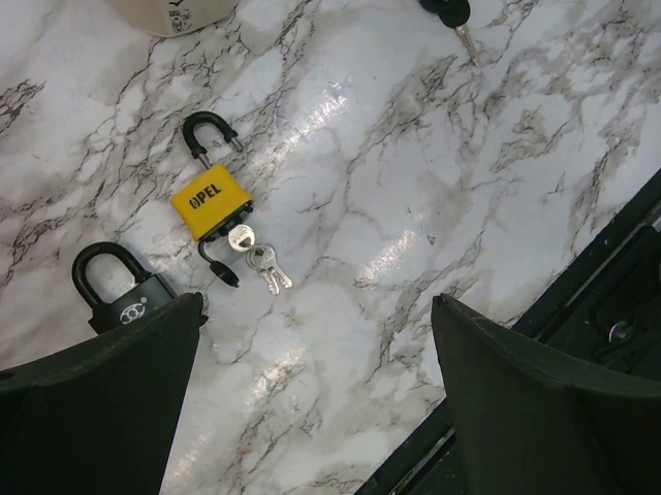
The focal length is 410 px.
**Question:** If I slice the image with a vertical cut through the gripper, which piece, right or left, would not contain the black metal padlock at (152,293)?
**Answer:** right

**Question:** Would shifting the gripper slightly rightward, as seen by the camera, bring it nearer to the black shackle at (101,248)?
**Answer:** no

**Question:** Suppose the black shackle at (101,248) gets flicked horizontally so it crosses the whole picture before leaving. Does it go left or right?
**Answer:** right

